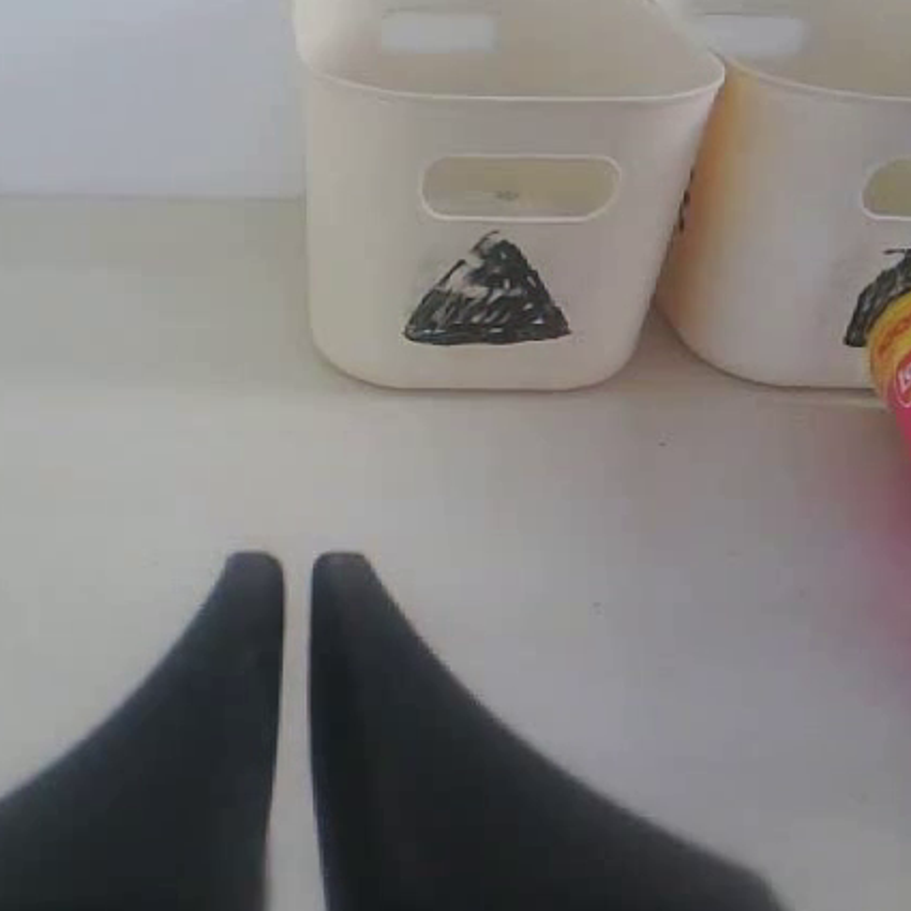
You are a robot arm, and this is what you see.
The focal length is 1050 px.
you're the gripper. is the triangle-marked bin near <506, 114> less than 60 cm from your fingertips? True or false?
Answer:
True.
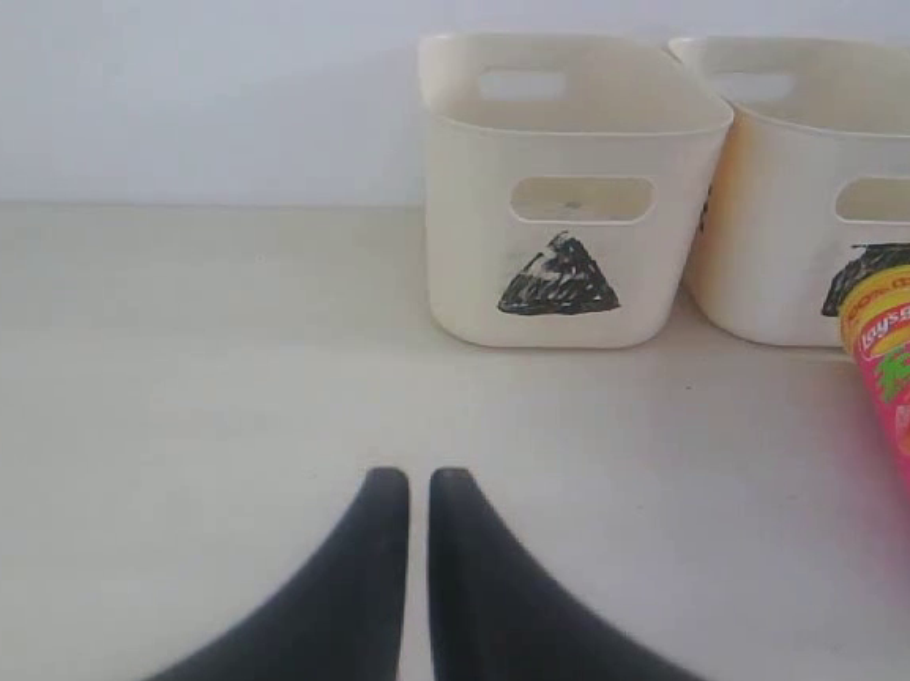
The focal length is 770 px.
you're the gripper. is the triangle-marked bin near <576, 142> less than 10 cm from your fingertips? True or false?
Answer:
False.
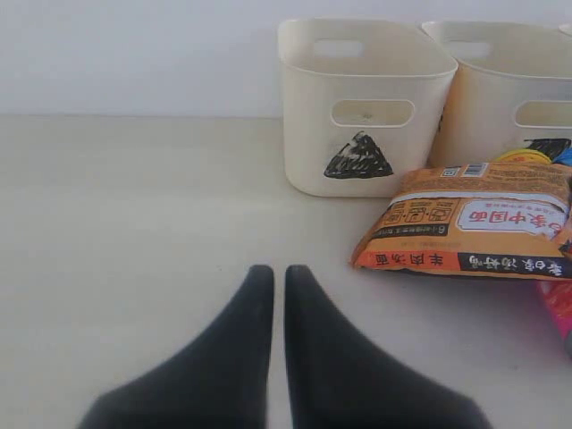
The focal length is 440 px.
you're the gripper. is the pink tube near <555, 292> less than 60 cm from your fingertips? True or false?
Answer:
True.
